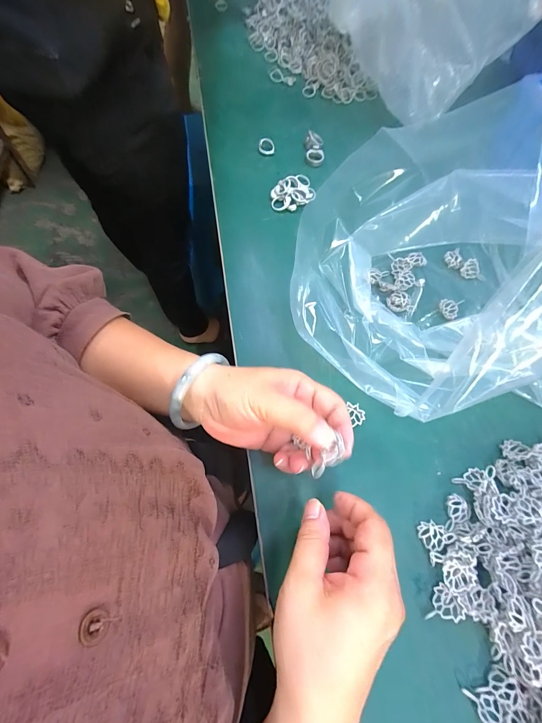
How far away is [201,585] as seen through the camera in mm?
182

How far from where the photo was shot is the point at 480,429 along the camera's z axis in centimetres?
30.3

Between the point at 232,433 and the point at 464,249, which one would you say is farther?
the point at 464,249

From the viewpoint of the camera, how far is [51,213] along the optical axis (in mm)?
1340

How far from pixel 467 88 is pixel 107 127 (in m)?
0.58

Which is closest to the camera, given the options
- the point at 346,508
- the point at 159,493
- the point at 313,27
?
the point at 159,493

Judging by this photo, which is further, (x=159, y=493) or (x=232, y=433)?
(x=232, y=433)

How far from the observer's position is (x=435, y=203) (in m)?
0.31

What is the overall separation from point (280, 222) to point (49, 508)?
1.228 feet

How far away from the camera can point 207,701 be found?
157mm

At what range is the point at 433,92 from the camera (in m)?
0.47

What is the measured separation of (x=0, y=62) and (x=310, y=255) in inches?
17.62

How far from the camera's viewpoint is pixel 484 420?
307 millimetres

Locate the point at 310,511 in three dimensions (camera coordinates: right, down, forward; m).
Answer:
(0.028, 0.105, 0.216)

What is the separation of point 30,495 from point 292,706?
0.16 metres

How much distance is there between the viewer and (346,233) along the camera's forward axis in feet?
1.00

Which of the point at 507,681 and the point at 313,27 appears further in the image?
the point at 313,27

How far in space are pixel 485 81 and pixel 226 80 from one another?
0.44m

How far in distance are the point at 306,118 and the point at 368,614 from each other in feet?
1.99

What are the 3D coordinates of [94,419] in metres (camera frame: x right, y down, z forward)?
(-0.097, 0.032, 0.170)

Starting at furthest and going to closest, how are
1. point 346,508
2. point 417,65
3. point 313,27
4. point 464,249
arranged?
1. point 313,27
2. point 417,65
3. point 464,249
4. point 346,508

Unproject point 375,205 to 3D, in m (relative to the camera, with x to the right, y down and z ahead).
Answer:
(0.097, -0.145, 0.287)

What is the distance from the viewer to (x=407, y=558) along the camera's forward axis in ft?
0.85
